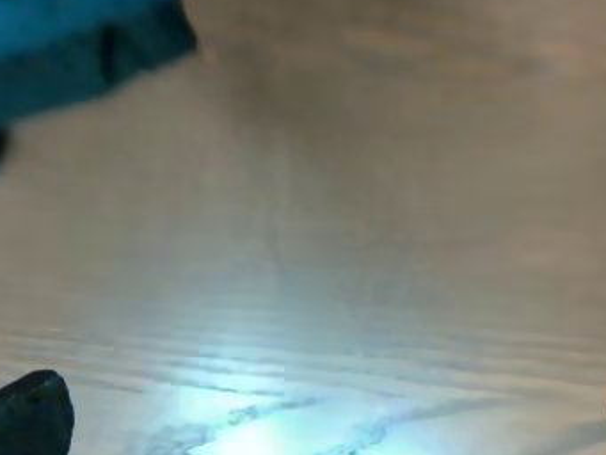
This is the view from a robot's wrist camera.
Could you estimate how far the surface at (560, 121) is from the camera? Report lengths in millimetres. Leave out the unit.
311
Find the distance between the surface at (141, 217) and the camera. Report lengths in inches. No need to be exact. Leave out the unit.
12
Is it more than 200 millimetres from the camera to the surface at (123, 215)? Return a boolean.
true
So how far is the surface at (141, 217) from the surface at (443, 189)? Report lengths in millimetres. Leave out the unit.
163
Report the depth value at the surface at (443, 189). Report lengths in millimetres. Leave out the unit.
313
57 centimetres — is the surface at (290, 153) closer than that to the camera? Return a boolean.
true
